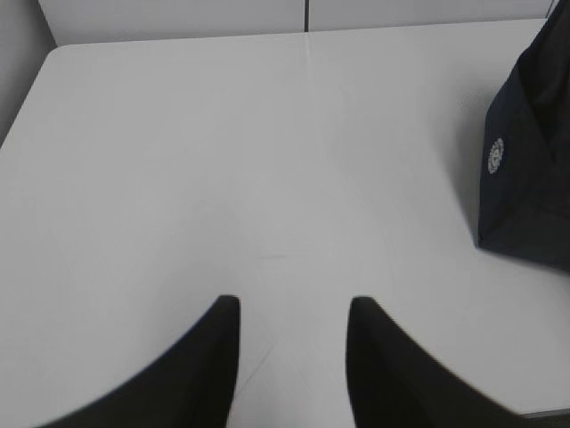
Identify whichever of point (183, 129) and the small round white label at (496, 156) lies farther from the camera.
point (183, 129)
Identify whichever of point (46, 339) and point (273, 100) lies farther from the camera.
point (273, 100)
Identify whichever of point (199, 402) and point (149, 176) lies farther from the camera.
point (149, 176)
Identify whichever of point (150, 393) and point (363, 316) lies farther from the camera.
point (363, 316)
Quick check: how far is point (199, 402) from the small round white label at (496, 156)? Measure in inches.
16.3
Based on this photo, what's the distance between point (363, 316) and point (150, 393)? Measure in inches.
2.0
